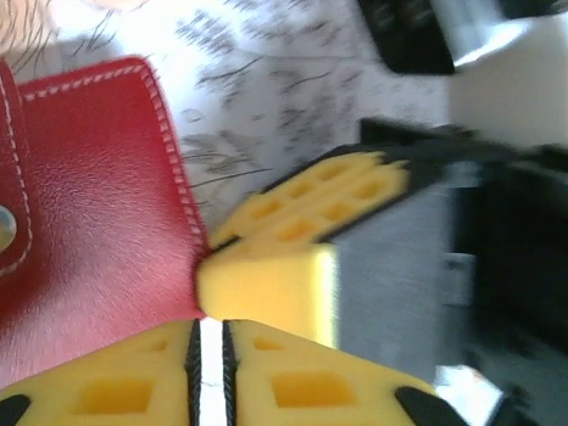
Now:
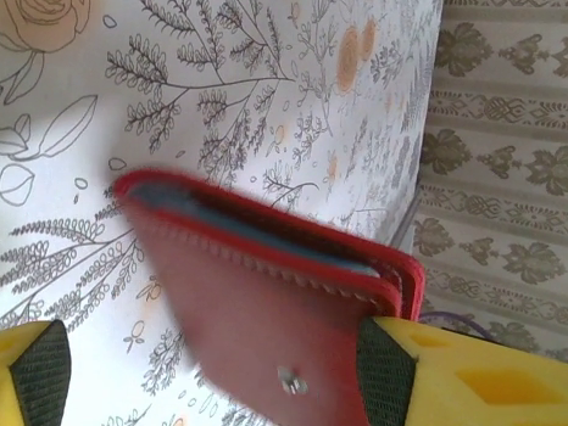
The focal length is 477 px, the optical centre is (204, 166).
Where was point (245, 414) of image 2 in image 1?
out of view
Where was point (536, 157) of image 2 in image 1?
out of view
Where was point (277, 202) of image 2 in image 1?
hidden
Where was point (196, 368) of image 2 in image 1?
hidden
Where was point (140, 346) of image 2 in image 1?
hidden
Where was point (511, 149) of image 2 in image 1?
out of view
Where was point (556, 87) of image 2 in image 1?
out of view
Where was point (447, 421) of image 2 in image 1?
on the gripper
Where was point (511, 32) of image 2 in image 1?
out of view
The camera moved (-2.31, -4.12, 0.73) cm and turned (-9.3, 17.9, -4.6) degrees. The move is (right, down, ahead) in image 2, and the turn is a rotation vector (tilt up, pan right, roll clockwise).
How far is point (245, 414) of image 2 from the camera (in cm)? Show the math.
In image 1: out of view, so can't triangulate
Depth by eye ≈ 25.3 cm
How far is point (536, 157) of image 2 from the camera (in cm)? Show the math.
In image 1: out of view, so can't triangulate
Depth by eye ≈ 59.3 cm
